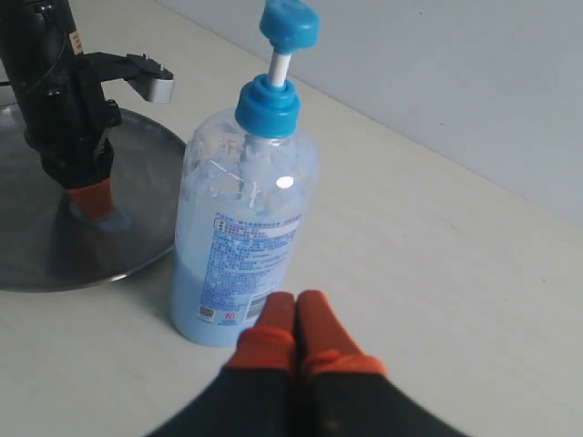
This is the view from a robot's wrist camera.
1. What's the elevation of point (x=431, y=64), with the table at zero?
Its height is 10.9 centimeters.
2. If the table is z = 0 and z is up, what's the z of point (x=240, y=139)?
It's 18.7 centimeters up.
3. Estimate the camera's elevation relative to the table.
It's 34.1 centimeters up.
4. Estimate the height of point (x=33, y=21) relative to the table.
Its height is 19.6 centimeters.
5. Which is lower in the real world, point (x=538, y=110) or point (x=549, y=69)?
Point (x=538, y=110) is lower.
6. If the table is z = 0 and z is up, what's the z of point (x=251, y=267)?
Its height is 11.1 centimeters.
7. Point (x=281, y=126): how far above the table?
It's 20.1 centimeters up.
